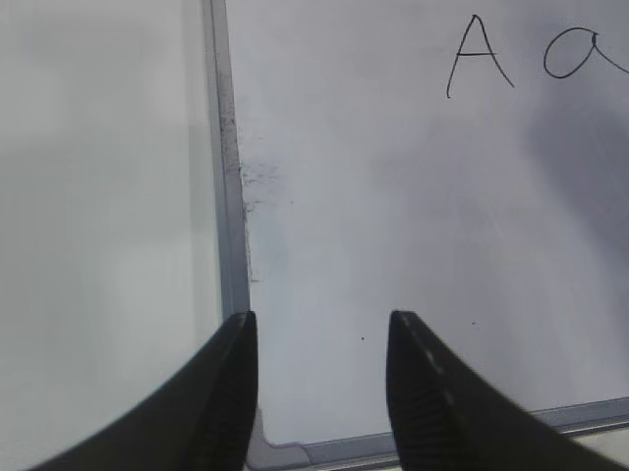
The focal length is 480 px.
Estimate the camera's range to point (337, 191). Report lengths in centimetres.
About 33.2 cm from the camera.
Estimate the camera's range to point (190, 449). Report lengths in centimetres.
About 6.4 cm from the camera.
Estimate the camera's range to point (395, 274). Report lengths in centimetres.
About 31.7 cm from the camera.
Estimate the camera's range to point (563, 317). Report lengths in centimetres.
About 32.7 cm from the camera.
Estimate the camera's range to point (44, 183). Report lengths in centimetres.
About 30.0 cm from the camera.
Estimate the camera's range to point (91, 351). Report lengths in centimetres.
About 27.0 cm from the camera.
